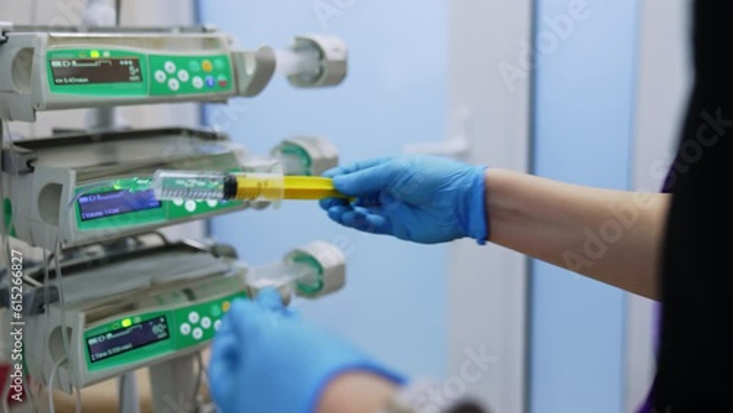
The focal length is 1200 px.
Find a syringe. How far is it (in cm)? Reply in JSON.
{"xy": [239, 186], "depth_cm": 113.0}
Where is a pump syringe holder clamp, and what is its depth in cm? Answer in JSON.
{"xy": [323, 268], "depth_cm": 133.1}
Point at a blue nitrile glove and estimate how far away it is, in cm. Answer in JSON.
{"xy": [412, 198], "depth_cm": 125.6}
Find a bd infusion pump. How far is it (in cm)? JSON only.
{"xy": [160, 303], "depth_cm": 121.0}
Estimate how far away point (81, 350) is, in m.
1.15
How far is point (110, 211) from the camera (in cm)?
116.6
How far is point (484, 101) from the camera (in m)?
1.60
